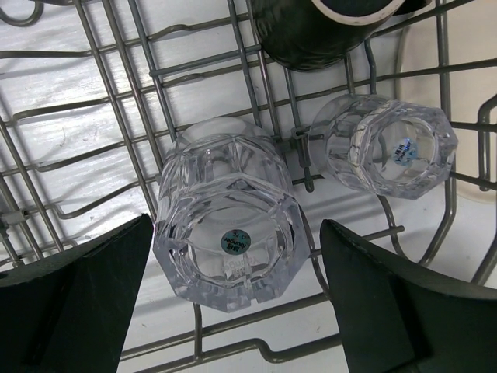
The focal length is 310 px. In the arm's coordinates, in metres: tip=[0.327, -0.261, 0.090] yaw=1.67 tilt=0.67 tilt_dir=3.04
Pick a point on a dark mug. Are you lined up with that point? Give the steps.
Dark mug: pixel (306, 35)
Where the gripper would land if lowered straight down: (235, 224)
Error right in the picture: about 0.035 m
Error up in the picture: about 0.089 m
Picture right, in the arm's axes = (cos(yaw), sin(yaw)) = (cos(1.67), sin(1.67)) = (-0.099, 0.995)
Picture up, in the arm's axes = (-sin(yaw), cos(yaw)) = (-0.995, -0.099)
Move = error right * picture right + error up * picture up = 0.035 * (-0.099, 0.995) + 0.089 * (-0.995, -0.099) = (-0.092, 0.026) m
New position = tip + move = (0.327, -0.261) + (-0.092, 0.026) = (0.235, -0.235) m
Length of the move = sqrt((-0.092)^2 + 0.026^2) = 0.096 m
Lined up (within 0.02 m)? 0.096 >= 0.02, so no
